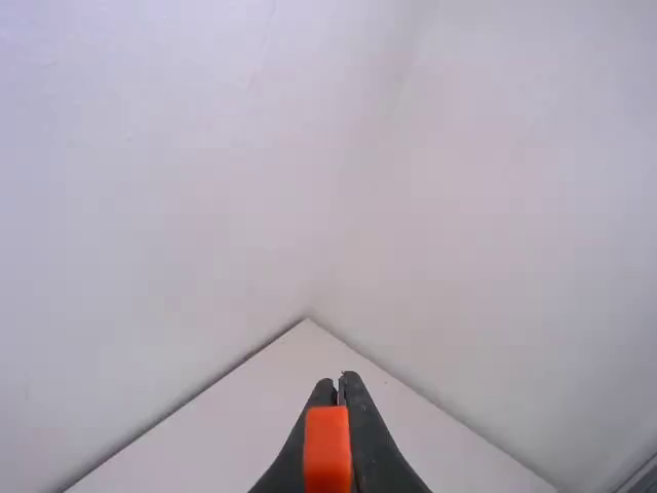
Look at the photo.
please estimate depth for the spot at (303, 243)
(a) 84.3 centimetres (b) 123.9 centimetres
a
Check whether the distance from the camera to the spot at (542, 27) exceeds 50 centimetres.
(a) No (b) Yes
b
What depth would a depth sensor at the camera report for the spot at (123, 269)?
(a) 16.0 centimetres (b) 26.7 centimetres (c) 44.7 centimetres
c
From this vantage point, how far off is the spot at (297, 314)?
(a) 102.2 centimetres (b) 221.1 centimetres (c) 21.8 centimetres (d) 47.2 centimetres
a
